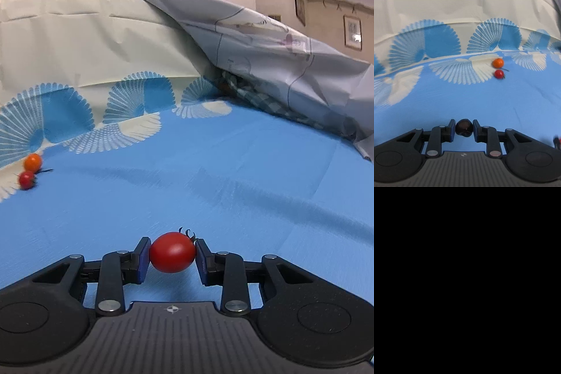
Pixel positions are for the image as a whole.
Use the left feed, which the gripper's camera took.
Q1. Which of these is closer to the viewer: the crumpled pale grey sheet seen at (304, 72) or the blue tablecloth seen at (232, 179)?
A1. The blue tablecloth, it seems.

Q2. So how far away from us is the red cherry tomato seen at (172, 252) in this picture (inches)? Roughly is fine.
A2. I'd say 5 inches.

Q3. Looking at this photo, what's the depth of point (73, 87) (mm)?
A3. Somewhere near 416 millimeters.

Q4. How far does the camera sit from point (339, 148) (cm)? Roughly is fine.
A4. Roughly 44 centimeters.

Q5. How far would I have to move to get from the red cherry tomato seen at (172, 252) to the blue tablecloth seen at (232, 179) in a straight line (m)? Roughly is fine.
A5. The distance is about 0.20 meters.

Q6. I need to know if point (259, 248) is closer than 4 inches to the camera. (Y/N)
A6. N

